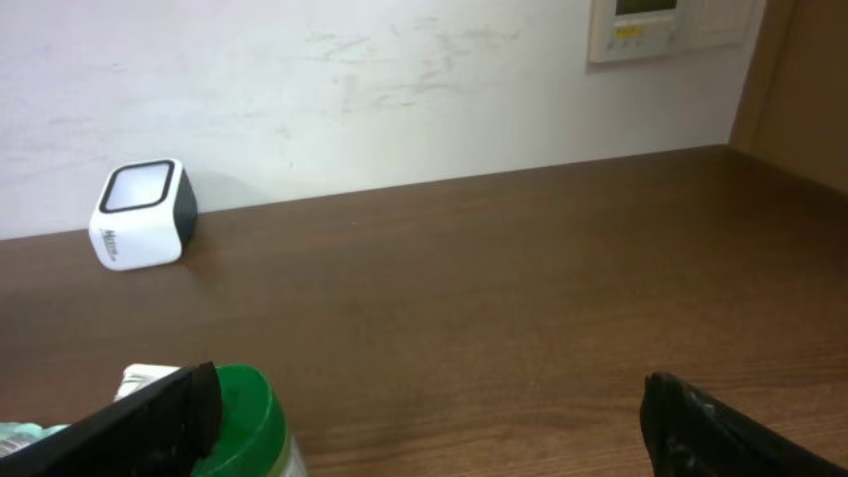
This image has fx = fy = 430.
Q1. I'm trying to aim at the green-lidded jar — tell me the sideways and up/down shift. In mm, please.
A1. 73 millimeters left / 94 millimeters down.

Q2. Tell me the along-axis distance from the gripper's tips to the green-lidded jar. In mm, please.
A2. About 60 millimeters.

